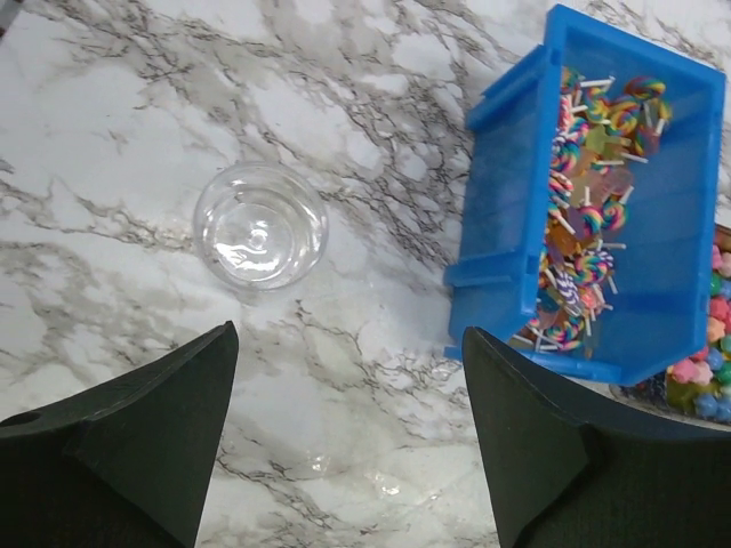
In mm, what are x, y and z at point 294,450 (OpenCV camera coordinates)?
(-56, 127, 331)

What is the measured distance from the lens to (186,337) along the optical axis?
0.314 m

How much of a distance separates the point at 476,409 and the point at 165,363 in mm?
86

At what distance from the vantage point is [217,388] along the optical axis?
12.8 cm

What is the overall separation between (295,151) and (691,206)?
29.6 cm

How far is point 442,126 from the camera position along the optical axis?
381 millimetres

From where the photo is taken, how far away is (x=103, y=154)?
305 millimetres

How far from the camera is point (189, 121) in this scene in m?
0.322

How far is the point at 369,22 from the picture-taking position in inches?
14.45

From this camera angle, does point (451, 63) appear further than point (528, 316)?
Yes

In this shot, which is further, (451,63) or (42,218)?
(451,63)

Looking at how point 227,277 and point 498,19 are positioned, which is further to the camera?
point 498,19

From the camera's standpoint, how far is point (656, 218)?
0.349 metres

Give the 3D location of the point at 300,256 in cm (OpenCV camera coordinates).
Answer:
(-5.2, -1.8, 34.0)

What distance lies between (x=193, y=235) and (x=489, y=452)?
0.876 ft

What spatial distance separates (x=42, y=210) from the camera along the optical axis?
29.3 cm

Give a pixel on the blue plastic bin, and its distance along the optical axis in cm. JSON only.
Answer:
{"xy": [490, 228], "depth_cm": 32.2}

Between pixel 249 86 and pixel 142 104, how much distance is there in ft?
0.252
